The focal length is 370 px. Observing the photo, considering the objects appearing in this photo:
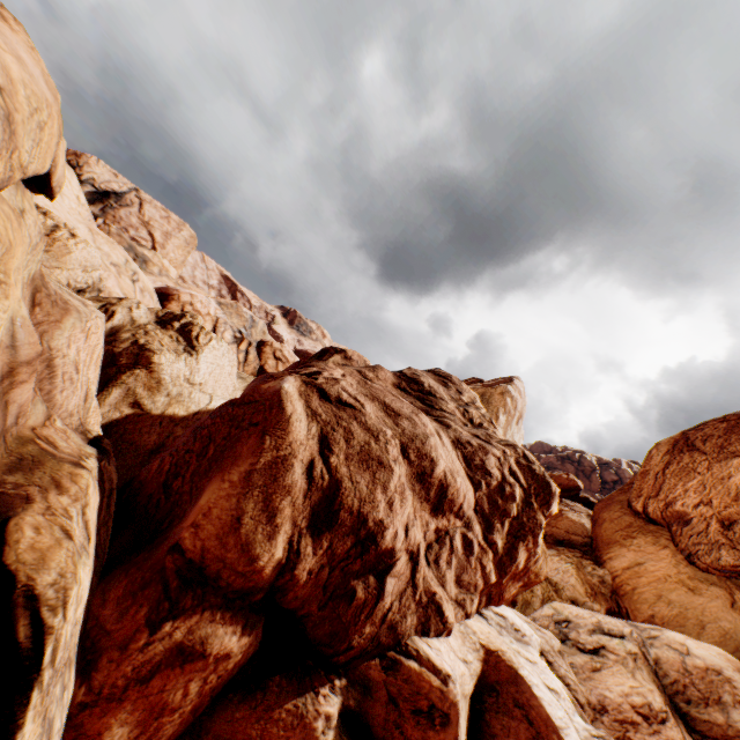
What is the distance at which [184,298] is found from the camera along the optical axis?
40.1 meters

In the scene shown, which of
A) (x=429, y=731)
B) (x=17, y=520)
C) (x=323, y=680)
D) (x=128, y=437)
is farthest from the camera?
(x=128, y=437)

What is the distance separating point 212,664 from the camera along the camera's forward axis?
8.16 metres

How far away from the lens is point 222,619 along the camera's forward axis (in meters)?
8.35

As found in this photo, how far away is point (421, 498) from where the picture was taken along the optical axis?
1266 centimetres

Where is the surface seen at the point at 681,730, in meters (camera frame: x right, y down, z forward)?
(13.21, 15.27, 15.69)

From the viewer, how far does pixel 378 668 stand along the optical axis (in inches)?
381

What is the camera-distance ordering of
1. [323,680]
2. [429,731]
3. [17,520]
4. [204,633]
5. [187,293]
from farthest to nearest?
[187,293]
[323,680]
[429,731]
[204,633]
[17,520]

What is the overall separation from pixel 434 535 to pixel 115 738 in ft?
30.2

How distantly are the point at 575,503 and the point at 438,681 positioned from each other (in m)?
36.8

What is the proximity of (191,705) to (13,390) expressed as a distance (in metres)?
7.92

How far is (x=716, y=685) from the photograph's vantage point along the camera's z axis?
1670 cm

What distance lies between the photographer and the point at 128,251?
4681 cm

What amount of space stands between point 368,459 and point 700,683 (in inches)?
780

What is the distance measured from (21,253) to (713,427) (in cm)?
3705

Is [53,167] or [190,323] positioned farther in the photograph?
[190,323]

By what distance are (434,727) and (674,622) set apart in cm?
2397

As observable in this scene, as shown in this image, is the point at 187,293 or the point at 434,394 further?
the point at 187,293

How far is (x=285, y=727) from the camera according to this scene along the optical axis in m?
8.41

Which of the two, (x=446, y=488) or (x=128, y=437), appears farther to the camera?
(x=128, y=437)

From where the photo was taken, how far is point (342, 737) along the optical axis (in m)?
8.73

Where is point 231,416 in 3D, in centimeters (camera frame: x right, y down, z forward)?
(-445, 151, 1191)

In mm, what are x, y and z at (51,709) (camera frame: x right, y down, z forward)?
(-4923, 5245, 5719)
